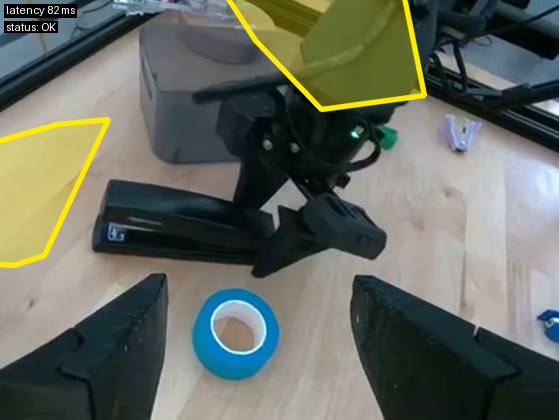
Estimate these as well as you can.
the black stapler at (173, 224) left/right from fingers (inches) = 1.8 to the left
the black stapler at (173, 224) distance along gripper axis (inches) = 8.8
